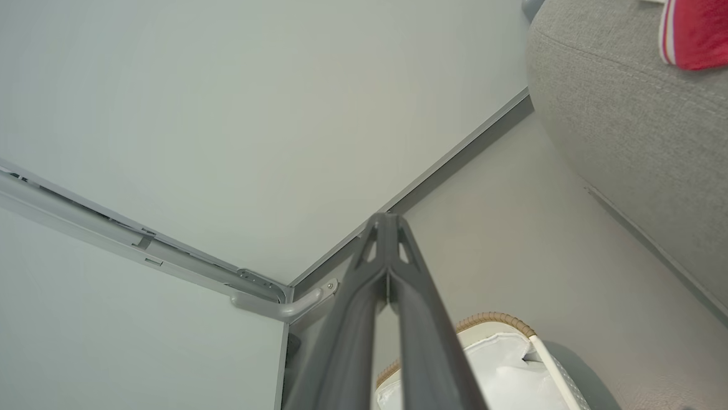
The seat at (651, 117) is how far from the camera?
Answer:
18.3cm, roughly.
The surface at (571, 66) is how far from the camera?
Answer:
24.5cm, roughly.
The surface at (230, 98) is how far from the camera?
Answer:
56.7cm, roughly.
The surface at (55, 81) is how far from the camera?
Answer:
50.2cm, roughly.
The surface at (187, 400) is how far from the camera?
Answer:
56.9cm, roughly.
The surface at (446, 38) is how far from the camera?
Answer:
52.8cm, roughly.
